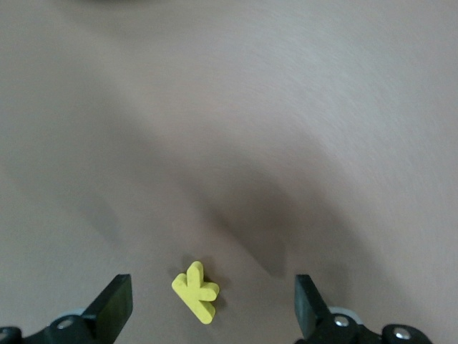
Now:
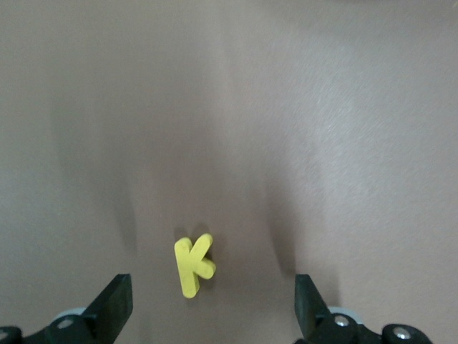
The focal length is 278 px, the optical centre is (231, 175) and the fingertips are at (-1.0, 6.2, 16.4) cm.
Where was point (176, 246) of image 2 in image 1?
[173, 285]
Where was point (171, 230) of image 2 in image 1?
[165, 273]
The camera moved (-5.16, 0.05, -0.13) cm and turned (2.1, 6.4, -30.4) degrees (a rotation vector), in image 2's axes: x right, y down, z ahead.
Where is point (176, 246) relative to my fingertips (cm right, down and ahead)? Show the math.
Same point in image 1: (173, 285)
Lens distortion: small
Corrected for the turn = (173, 285) rotated by (-2.1, -6.4, 30.4) degrees = (86, 246)
Parallax in x = 86 − 176 = -90 px
Pixels from centre = 86 − 231 = -145 px
Depth = (focal length × move right − pixels from centre × move ahead) / parallax = (278 × (-5.16) − (-145) × (-0.13)) / (-90) = (-1434.48 − 18.85) / (-90) = -1453.33 / (-90) = 16.1 cm
Right of the camera = (x − centre x) × depth / focal length = (176 − 231) × 16.1 / 278 = -3.2 cm
Down from the camera = (y − centre y) × depth / focal length = (246 − 175) × 16.1 / 278 = 4.1 cm
Offset = (right, down, depth) − fingertips = (-3.2, 4.1, 16.1) − (-1.0, 6.2, 16.4) = (-2.2, -2.1, -0.3) cm
If I closed now, would that point be between the fingertips? no
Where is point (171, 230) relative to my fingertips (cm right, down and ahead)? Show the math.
Same point in image 1: (165, 273)
Lens distortion: small
Corrected for the turn = (165, 273) rotated by (-2.1, -6.4, 30.4) degrees = (85, 231)
Parallax in x = 85 − 171 = -86 px
Pixels from centre = 85 − 231 = -146 px
Depth = (focal length × move right − pixels from centre × move ahead) / parallax = (278 × (-5.16) − (-146) × (-0.13)) / (-86) = (-1434.48 − 18.98) / (-86) = -1453.46 / (-86) = 16.9 cm
Right of the camera = (x − centre x) × depth / focal length = (171 − 231) × 16.9 / 278 = -3.6 cm
Down from the camera = (y − centre y) × depth / focal length = (230 − 175) × 16.9 / 278 = 3.3 cm
Offset = (right, down, depth) − fingertips = (-3.6, 3.3, 16.9) − (-1.0, 6.2, 16.4) = (-2.6, -2.9, 0.5) cm
If I closed now, would that point be between the fingertips? no
